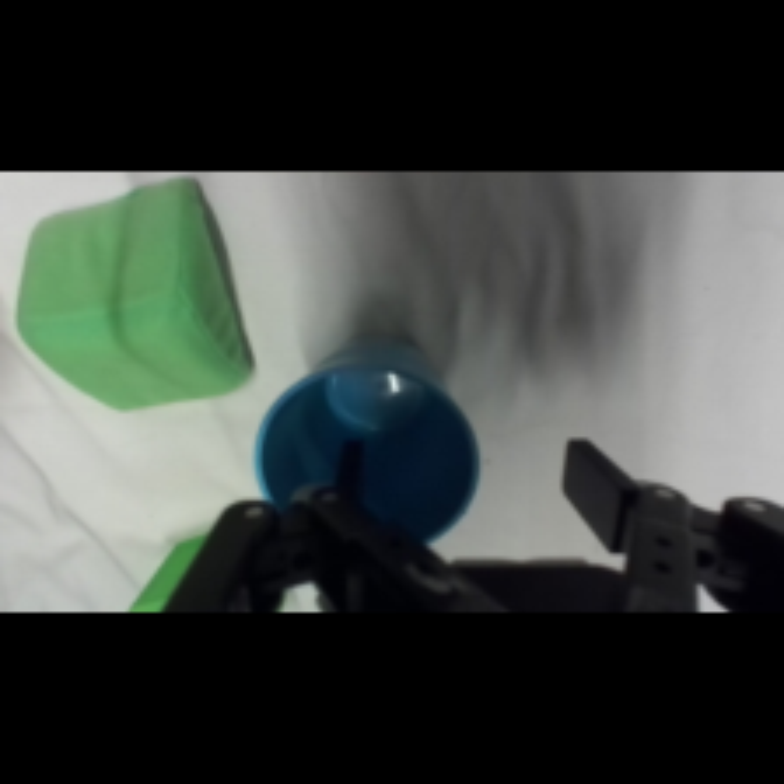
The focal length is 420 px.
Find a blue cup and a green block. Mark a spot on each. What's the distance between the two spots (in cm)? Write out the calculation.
Blue cup: pixel (358, 404), depth ≈ 20.7 cm
Green block: pixel (127, 299), depth ≈ 16.8 cm
Offset across the image ≈ 9.8 cm
Depth offset = 20.7 - 16.8 = 3.9 cm
Total distance = sqrt(offset across the image^2 + depth offset^2) = sqrt(9.8^2 + 3.9^2) = 10.5 cm
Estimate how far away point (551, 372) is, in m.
0.214
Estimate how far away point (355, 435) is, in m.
0.203
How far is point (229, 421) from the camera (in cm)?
23.5
